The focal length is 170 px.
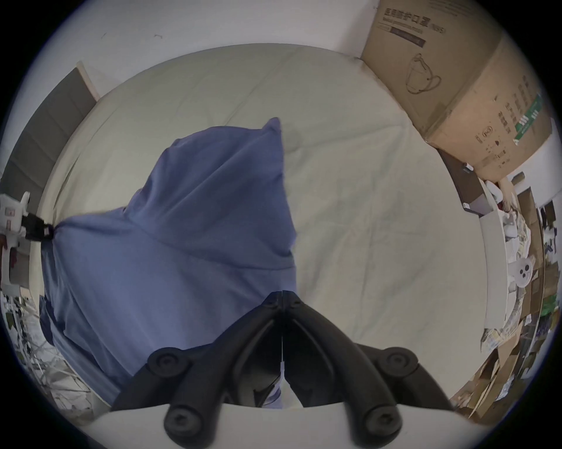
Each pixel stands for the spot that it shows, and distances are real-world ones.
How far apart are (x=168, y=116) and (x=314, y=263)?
33.8 cm

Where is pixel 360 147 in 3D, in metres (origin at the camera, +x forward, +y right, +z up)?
(0.207, 0.116, 0.112)

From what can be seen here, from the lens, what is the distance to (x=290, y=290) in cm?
14.6

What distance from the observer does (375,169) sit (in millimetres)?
197

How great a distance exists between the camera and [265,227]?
164 millimetres

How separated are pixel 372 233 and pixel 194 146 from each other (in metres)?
0.24

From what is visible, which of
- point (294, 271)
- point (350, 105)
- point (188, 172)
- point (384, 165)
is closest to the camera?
point (294, 271)

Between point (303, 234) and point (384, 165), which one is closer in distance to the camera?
point (303, 234)

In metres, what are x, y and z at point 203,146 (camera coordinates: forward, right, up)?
(0.185, -0.099, 0.101)

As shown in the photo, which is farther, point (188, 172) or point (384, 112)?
point (384, 112)

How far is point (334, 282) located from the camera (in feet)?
0.49

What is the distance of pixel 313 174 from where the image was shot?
7.30 inches

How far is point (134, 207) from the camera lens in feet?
0.51

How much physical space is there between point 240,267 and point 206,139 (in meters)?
0.17

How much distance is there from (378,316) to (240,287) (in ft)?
0.48

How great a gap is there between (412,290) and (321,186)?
170 mm

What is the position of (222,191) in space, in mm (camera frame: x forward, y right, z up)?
(170, -63, 36)

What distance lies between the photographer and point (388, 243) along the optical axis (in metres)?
0.17

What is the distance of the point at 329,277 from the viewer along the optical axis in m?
0.15

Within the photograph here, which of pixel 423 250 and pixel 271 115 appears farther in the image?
pixel 271 115

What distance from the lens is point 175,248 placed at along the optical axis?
0.16 m

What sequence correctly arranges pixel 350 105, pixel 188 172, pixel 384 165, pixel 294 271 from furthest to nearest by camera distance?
pixel 350 105 > pixel 384 165 > pixel 188 172 > pixel 294 271

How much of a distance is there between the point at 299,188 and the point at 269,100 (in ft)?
0.60
